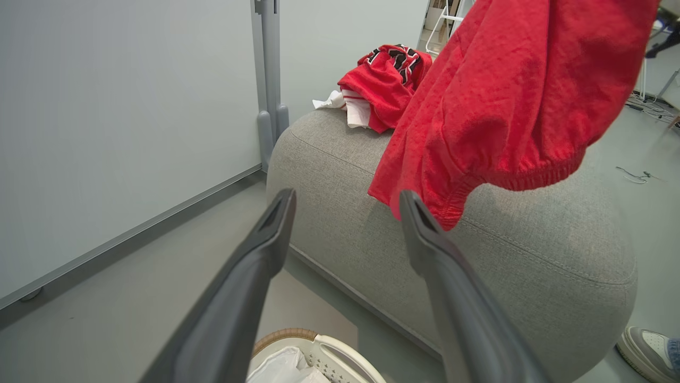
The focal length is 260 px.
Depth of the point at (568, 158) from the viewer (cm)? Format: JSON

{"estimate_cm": 15.9}

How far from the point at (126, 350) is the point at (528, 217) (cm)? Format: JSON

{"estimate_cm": 65.4}

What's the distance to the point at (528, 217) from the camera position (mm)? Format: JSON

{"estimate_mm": 298}

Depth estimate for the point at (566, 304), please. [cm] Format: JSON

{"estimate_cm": 26.6}

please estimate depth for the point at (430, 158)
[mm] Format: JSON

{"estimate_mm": 201}

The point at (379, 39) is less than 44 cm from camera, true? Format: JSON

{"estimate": false}

